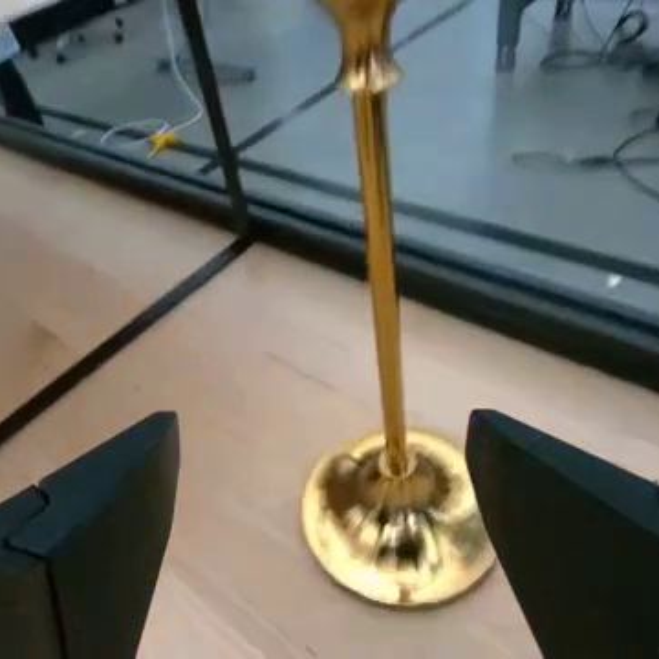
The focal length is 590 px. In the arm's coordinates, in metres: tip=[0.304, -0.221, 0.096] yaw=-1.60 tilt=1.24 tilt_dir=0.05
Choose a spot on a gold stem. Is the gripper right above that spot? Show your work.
Gold stem: at (368, 108)
Where the gripper would land: (373, 657)
Error right in the picture ≈ 0.018 m
Error up in the picture ≈ 0.043 m
Picture right, in the arm's axes = (cos(yaw), sin(yaw)) = (cos(-1.60), sin(-1.60)) = (-0.029, -1.000)
Picture up, in the arm's axes = (-sin(yaw), cos(yaw)) = (1.000, -0.029)
Move = error right × picture right + error up × picture up = 0.018 × (-0.029, -1.000) + 0.043 × (1.000, -0.029) = (0.042, -0.019) m
Goal = tip + move = (0.304, -0.221) + (0.042, -0.019) = (0.346, -0.240) m
Length of the move = √(0.042² + (-0.019)²) = 0.046 m
Lined up (within 0.02 m)? 0.046 ≥ 0.02, so no
